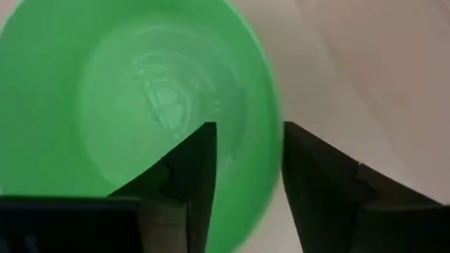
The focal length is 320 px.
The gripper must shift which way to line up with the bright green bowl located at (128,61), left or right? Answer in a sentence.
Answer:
The lateral correction needed for the bright green bowl located at (128,61) is to the left.
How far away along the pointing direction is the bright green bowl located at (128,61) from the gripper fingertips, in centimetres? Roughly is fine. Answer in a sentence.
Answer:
The gripper's remaining advance to be level with the bright green bowl located at (128,61) is 4 centimetres.
